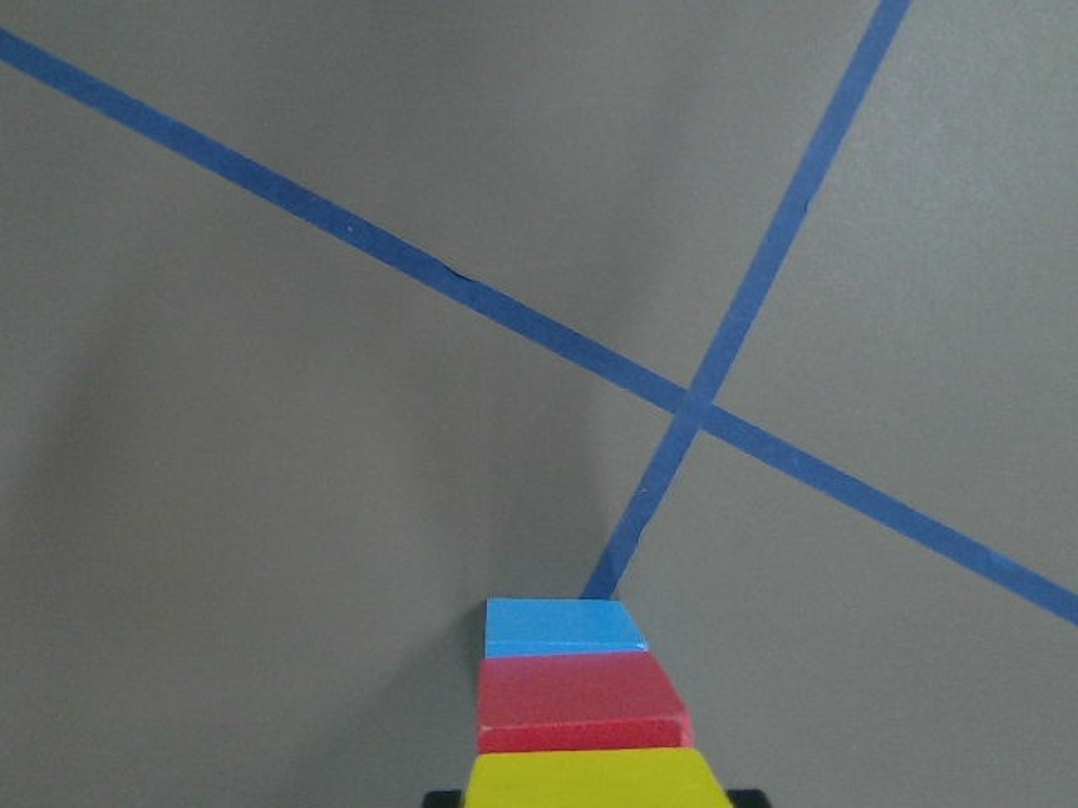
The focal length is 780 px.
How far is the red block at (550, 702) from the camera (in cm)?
19.1
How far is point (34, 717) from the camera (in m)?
0.276
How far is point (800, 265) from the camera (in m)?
0.281
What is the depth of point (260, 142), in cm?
27.3
